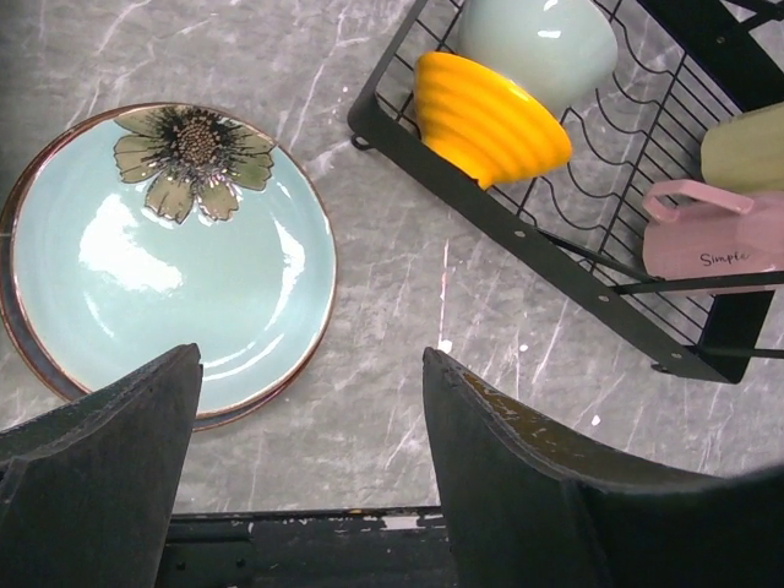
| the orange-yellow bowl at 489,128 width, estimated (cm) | 6.1 |
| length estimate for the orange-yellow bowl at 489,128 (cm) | 10.7 |
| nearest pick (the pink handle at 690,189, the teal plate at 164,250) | teal plate |
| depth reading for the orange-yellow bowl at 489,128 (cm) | 33.1 |
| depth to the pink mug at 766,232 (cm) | 39.0 |
